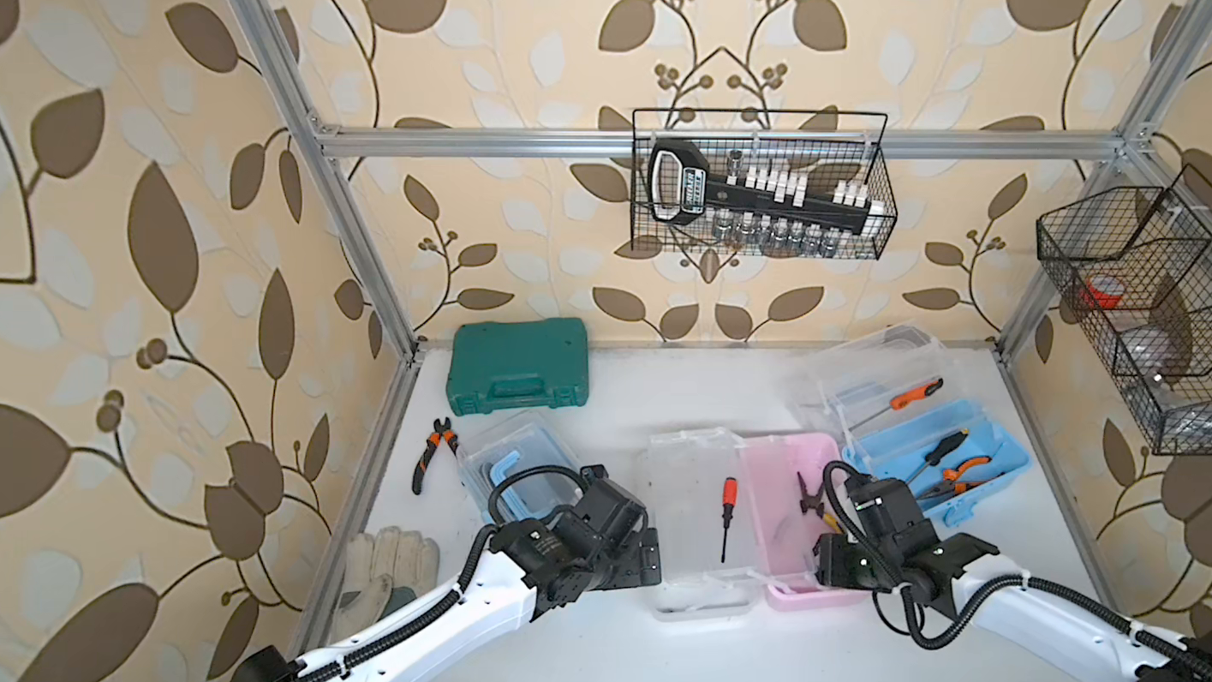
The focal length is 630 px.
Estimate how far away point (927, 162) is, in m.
0.969
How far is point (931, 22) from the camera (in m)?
0.822
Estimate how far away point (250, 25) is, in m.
0.803
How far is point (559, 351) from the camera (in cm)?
117.8
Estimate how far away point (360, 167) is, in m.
0.987
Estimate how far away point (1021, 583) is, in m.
0.555
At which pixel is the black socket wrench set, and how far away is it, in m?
(758, 209), 0.867 m
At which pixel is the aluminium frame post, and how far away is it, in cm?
(289, 63), 85.8 cm
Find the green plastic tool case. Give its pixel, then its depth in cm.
(498, 365), 115.8 cm
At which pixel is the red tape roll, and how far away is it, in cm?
(1103, 291), 82.0 cm
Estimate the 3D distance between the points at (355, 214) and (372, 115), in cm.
17.5
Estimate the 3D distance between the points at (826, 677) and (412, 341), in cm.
96.6
